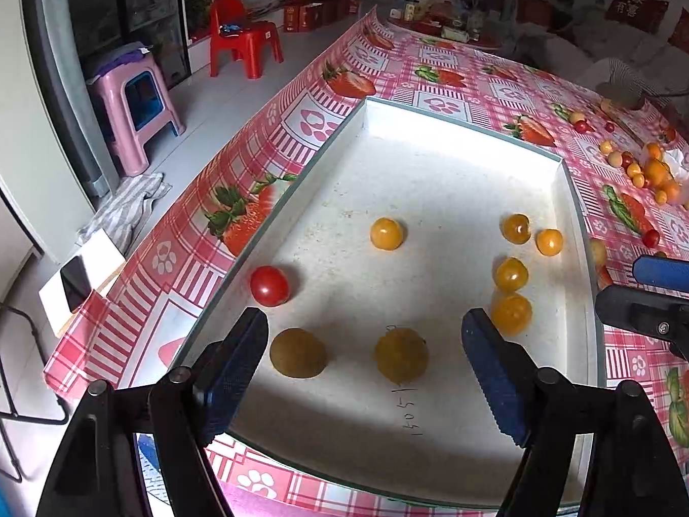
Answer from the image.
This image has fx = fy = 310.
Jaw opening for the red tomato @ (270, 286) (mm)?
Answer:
22 millimetres
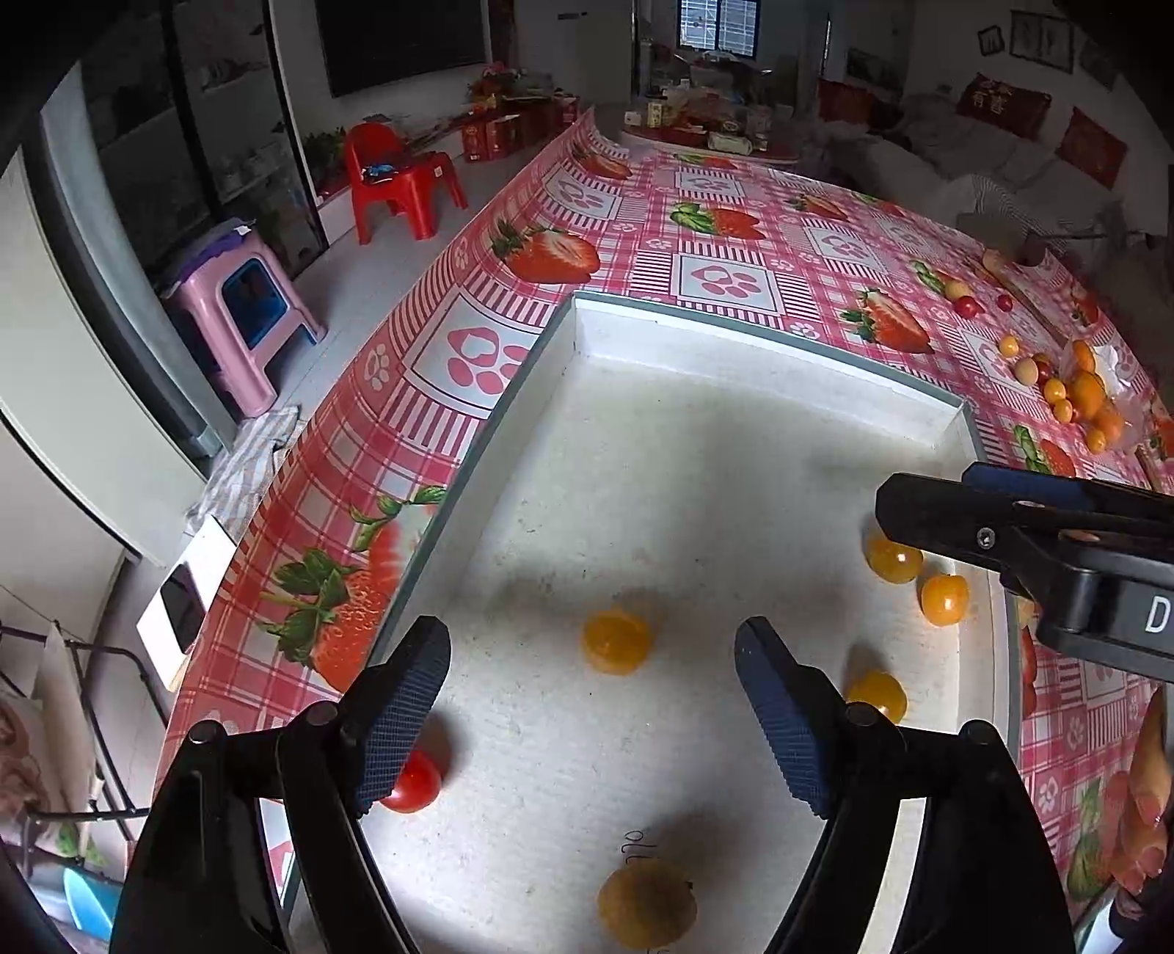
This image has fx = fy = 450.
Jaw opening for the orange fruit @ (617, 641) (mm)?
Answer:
22 millimetres
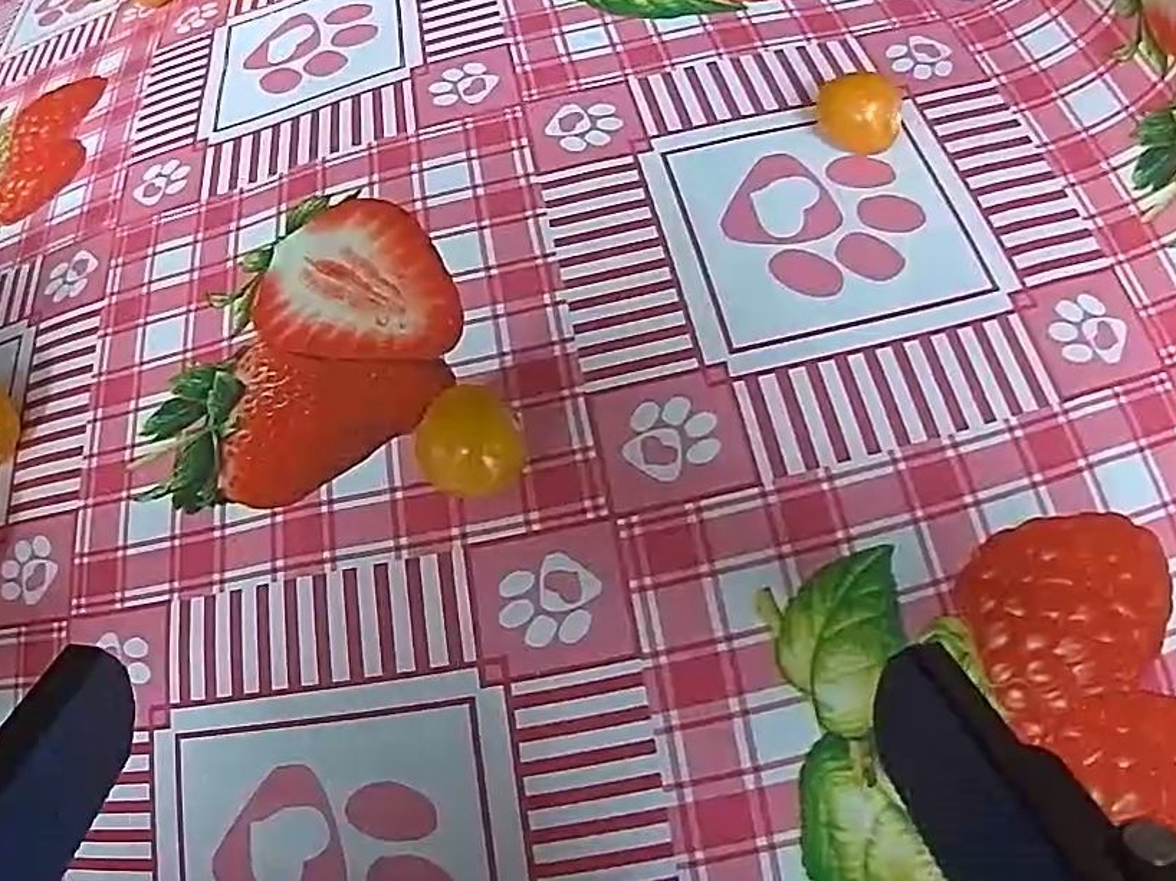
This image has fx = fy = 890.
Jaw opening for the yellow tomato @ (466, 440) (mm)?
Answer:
22 millimetres
